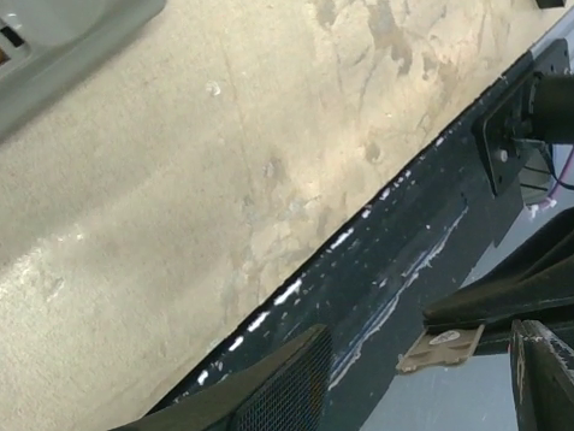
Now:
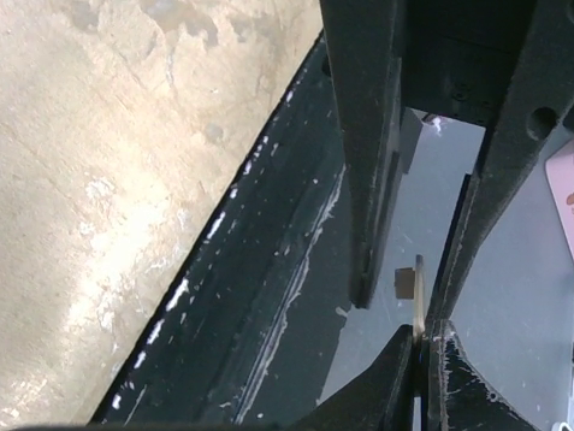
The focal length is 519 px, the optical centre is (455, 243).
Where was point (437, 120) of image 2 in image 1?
[535, 207]
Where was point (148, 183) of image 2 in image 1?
[309, 179]
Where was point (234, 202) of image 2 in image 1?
[363, 222]
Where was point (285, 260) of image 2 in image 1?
[378, 292]
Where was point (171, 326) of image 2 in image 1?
[271, 321]
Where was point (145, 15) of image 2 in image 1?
[368, 28]
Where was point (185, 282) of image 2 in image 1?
[299, 283]
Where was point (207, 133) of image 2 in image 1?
[368, 150]
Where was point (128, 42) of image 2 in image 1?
[347, 47]
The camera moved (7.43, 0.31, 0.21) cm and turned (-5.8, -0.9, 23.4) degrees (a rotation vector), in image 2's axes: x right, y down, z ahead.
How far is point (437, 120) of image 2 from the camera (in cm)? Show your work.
Same point in image 1: (535, 207)
Lens distortion: small
Corrected for the turn = (535, 207) rotated by (5.8, 0.9, -23.4) degrees = (512, 124)
Shift in x = 512 − 437 = 75 px
Pixels from centre = 512 − 455 = 57 px
Depth = (focal length × move right − pixels from centre × move ahead) / shift = (519 × 7.43 − 57 × 0.21) / 75 = (3856.17 − 11.97) / 75 = 3844.2 / 75 = 51.3 cm
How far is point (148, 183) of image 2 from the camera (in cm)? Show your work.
Same point in image 1: (309, 179)
Lens distortion: small
Corrected for the turn = (309, 179) rotated by (5.8, 0.9, -23.4) degrees = (292, 189)
Shift in x = 292 − 148 = 144 px
Pixels from centre = 292 − 455 = -163 px
Depth = (focal length × move right − pixels from centre × move ahead) / shift = (519 × 7.43 − (-163) × 0.21) / 144 = (3856.17 − (-34.23)) / 144 = 3890.4 / 144 = 27.0 cm
